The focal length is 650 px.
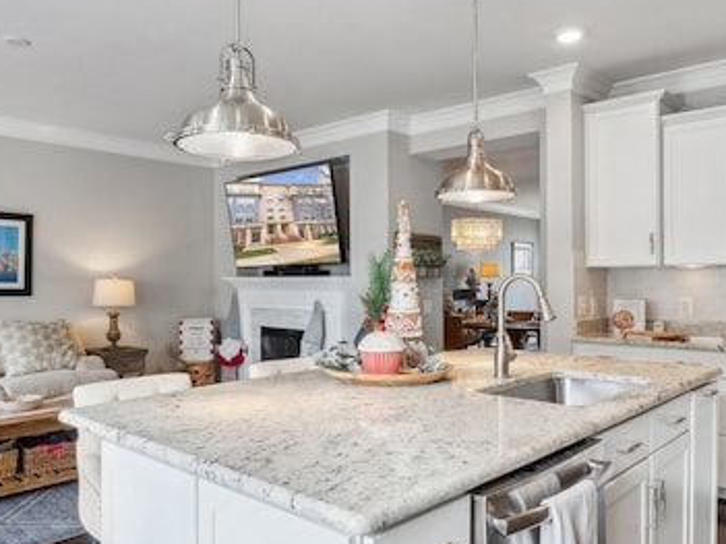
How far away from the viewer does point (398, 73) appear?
4.35m

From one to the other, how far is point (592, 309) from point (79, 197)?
4.55 m

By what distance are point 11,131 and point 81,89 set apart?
1303 mm

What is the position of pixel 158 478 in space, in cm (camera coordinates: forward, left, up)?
(154, 49, -49)

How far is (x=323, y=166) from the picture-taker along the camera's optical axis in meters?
5.63

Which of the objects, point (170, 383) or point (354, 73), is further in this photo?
point (354, 73)

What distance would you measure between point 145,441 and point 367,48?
117 inches

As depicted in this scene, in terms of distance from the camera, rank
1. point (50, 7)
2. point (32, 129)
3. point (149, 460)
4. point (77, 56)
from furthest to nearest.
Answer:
point (32, 129) > point (77, 56) > point (50, 7) > point (149, 460)

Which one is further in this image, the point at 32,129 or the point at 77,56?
the point at 32,129

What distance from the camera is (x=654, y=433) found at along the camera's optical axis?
6.93 feet

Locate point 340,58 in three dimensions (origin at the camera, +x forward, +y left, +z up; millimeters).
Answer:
(4055, 146, 1317)

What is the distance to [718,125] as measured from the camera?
398 cm

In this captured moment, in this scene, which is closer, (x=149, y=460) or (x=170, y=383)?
(x=149, y=460)

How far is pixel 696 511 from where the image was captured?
8.01ft

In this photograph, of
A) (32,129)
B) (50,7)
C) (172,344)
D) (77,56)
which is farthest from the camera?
(172,344)

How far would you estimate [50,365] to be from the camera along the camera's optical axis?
203 inches

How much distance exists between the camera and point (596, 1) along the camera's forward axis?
3257mm

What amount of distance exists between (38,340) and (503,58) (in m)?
4.12

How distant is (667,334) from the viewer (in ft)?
13.7

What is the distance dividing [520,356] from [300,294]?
3.24m

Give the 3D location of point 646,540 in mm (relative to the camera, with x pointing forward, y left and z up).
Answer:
(2033, -880, -838)

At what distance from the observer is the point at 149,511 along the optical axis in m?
1.56

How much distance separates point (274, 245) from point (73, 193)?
6.21 ft
